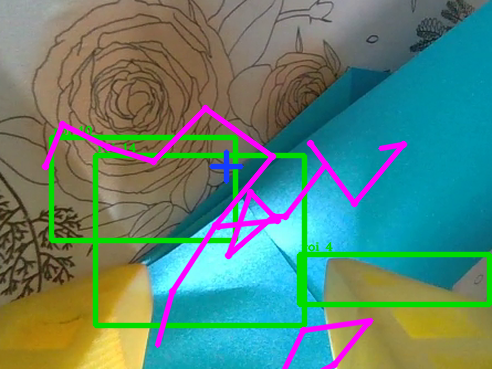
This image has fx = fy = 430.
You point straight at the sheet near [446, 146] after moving 6.3cm to the right and 1.1cm up.
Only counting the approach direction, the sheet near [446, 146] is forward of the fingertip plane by 4.2cm.
